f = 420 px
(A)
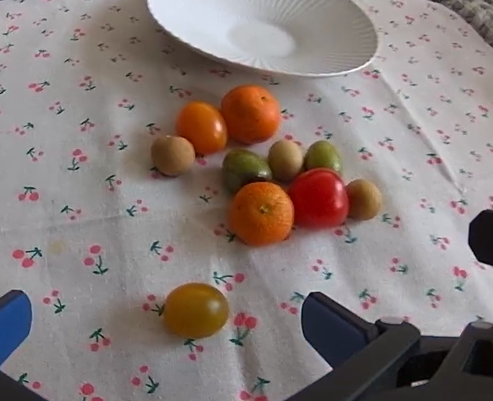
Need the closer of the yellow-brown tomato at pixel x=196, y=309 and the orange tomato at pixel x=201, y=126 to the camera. the yellow-brown tomato
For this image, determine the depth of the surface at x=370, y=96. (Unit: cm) 37 cm
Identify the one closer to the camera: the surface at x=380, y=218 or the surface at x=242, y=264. the surface at x=242, y=264
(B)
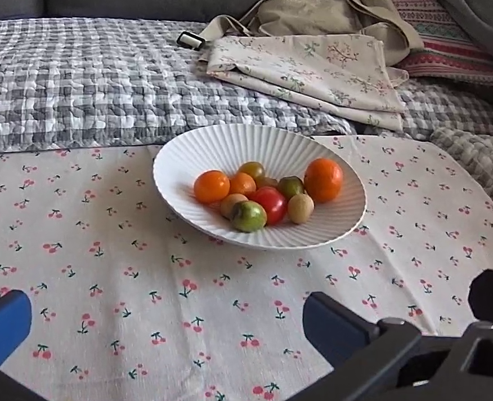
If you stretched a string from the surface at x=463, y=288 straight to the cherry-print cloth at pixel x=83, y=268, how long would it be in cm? 36 cm
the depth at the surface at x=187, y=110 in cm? 52 cm
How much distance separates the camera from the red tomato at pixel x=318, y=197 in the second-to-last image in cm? 25 cm
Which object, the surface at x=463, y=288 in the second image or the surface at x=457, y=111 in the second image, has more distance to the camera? the surface at x=457, y=111 in the second image
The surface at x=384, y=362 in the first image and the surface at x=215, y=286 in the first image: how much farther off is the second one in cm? 15 cm
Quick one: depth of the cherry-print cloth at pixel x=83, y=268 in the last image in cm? 33 cm
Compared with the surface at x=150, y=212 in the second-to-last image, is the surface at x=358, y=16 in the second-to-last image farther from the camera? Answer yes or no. yes
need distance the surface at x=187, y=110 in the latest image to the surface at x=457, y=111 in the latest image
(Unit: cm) 49 cm
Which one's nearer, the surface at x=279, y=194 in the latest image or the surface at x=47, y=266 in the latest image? the surface at x=47, y=266 in the latest image
